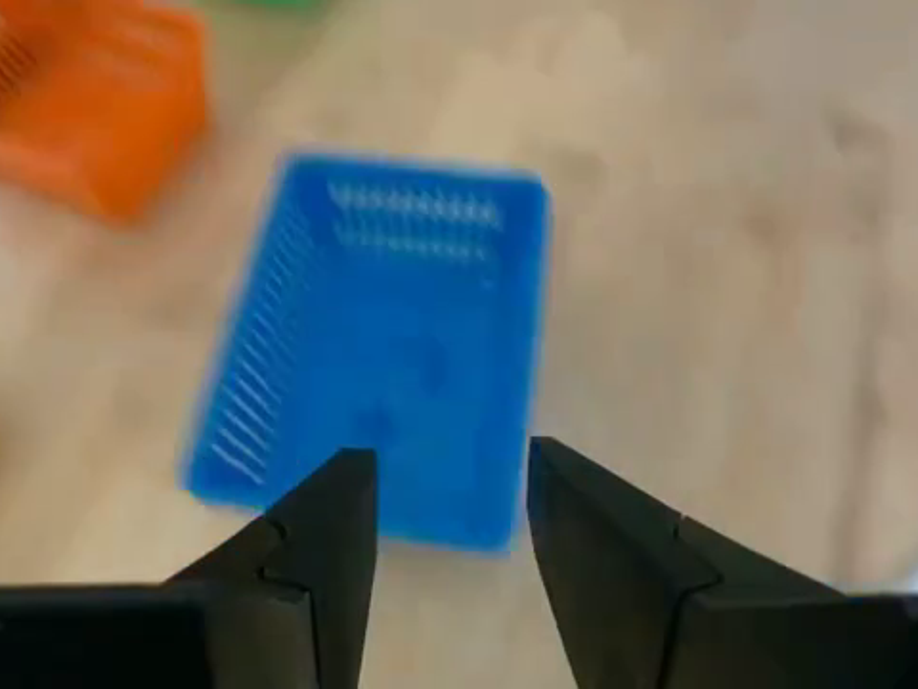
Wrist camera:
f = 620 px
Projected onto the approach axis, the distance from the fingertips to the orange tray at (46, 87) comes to 30.2 cm.
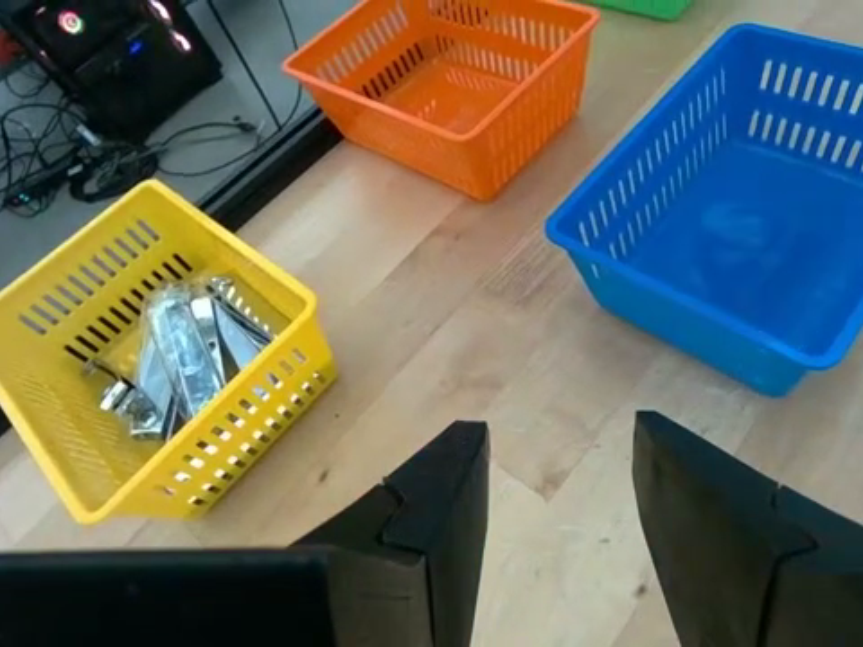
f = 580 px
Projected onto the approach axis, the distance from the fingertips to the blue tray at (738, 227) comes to 17.8 cm.
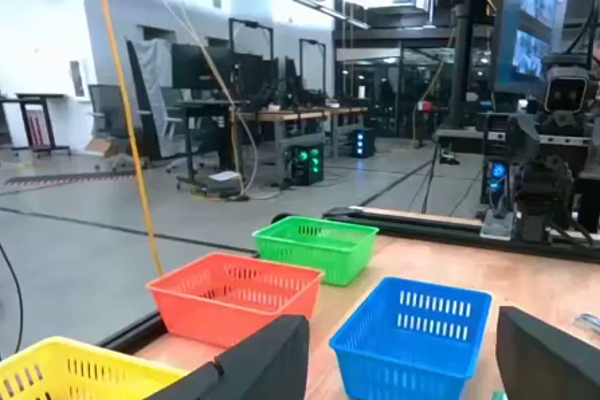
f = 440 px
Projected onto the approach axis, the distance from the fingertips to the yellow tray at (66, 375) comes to 18.5 cm.
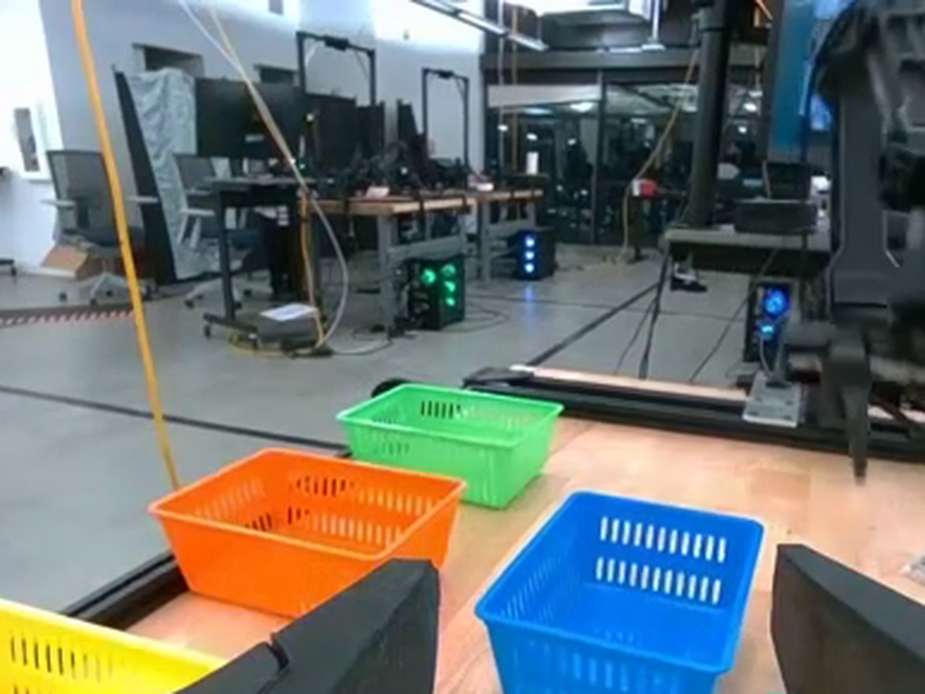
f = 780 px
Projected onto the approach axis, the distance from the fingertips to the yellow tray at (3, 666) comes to 18.5 cm.
